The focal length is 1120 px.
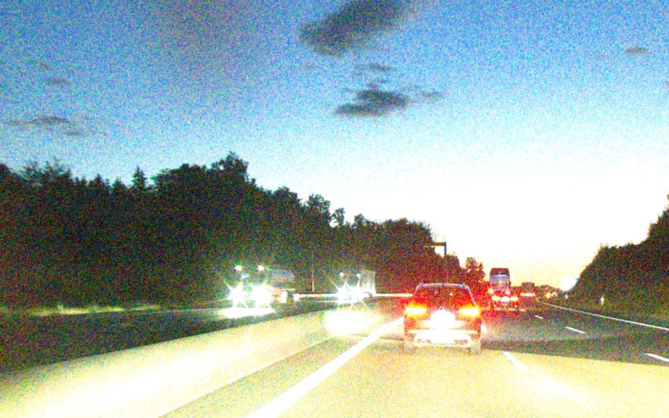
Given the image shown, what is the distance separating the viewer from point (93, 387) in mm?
11063

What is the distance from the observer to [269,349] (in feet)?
72.6

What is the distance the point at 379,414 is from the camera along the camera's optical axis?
44.6 ft

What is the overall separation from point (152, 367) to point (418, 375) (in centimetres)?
728

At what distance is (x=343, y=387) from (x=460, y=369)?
14.7ft

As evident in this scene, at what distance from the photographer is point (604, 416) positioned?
13392mm

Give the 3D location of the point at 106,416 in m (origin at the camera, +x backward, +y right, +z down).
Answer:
(-11.23, -2.25, 1.97)

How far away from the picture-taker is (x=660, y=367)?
22.1m

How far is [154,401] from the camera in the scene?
42.7 ft

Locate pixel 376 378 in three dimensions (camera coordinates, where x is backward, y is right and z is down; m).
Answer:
(-18.71, 0.70, 2.73)

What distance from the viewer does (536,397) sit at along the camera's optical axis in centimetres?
1568

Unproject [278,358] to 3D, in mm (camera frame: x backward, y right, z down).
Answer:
(-22397, -1122, 2851)

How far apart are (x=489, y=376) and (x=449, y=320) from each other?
11.0 feet

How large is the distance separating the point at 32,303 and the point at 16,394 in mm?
65274

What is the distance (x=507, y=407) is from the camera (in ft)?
47.1

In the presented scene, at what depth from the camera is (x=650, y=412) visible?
13693 millimetres
